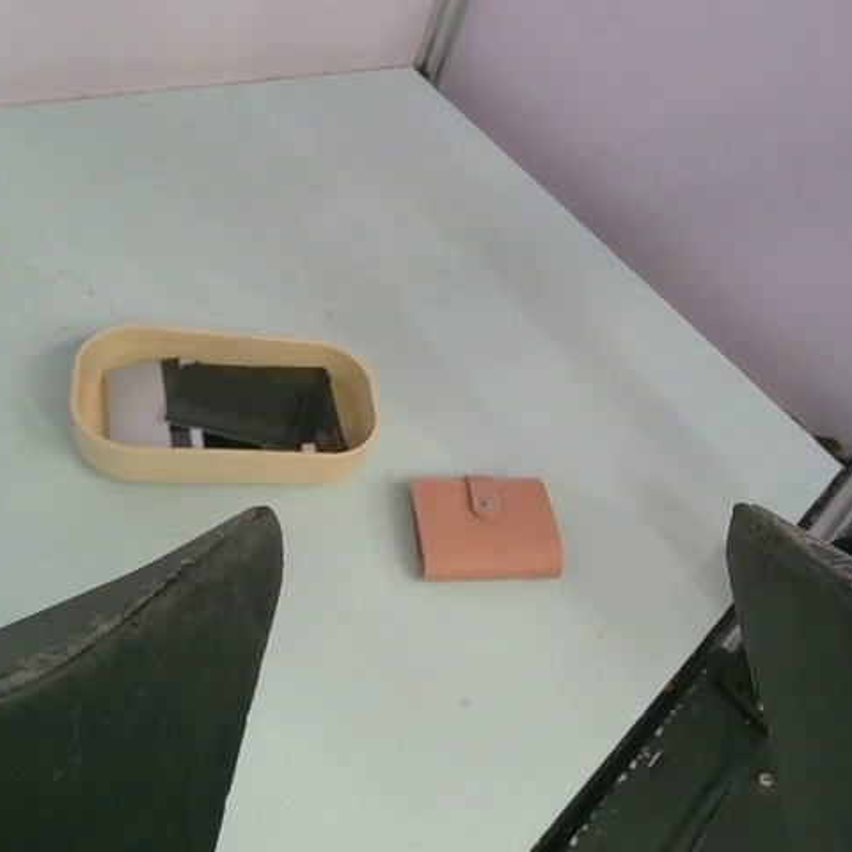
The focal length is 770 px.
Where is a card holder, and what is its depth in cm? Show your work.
Pixel: (483, 519)
Edges: (486, 477), (489, 579)
Span in pixels = √((489 − 486)² + (579 − 477)²) = 102 px
Real span ≈ 7.5 cm
Distance = focal length × real span / span in pixels = 770 × 7.5 / 102 = 56.6 cm
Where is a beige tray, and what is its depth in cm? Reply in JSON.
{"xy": [128, 345], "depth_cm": 50.6}
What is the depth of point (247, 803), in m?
0.40
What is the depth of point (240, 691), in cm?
12.4
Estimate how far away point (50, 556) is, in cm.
43.3
